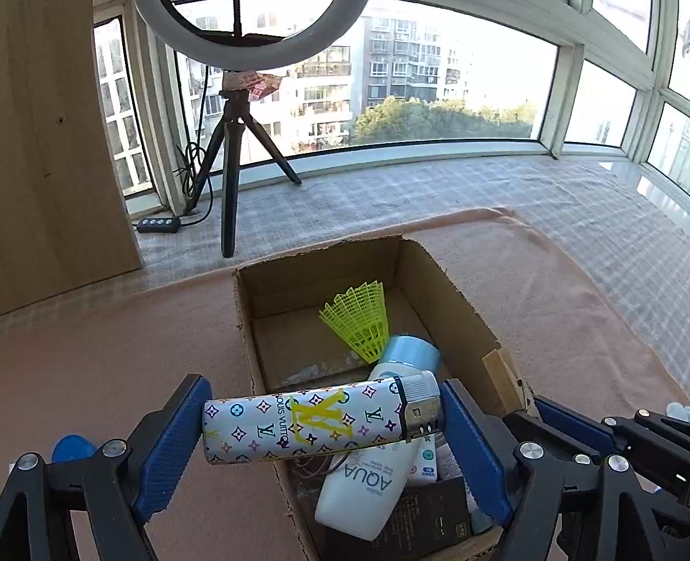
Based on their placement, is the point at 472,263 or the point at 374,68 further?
the point at 374,68

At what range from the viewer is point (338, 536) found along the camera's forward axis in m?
0.170

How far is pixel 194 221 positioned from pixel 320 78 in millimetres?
304

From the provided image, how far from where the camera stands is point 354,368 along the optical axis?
0.277 meters

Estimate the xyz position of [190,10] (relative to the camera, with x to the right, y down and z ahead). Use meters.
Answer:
(-0.174, -0.319, 0.268)

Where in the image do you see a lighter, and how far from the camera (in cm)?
(317,426), 9.9 cm

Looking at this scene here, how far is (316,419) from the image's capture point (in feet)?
0.330

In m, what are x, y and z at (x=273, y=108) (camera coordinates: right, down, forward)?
(-0.109, -0.273, 0.478)

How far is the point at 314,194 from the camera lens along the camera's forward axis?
1.624 ft

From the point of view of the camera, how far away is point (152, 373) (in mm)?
262

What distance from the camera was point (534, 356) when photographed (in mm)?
293

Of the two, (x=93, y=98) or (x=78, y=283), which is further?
(x=78, y=283)

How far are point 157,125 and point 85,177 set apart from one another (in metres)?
0.122

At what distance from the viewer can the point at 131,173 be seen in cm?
42.7

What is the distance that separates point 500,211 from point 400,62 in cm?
31.3

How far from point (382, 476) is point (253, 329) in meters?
0.184

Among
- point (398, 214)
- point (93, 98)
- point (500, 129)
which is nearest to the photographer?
point (93, 98)

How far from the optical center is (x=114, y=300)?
0.323 metres
